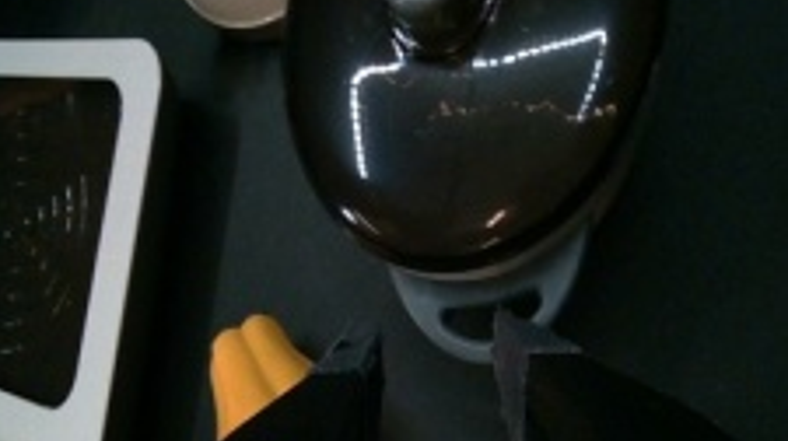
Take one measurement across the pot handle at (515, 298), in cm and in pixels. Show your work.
Physical size ≈ 4.5 cm
Opposite edges: (418, 322), (571, 285)
Size in pixels = √((571 - 418)² + (322 - 285)²) = 157 px
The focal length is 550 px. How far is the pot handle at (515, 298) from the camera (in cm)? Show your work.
Distance = focal length · physical size / size in pixels = 550 · 4.5 / 157 = 15.8 cm
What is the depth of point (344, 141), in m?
0.159
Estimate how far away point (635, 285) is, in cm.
19.0
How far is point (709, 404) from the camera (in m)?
0.177
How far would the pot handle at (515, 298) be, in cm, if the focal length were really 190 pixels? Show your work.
Distance = focal length · physical size / size in pixels = 190 · 4.5 / 157 = 5.4 cm
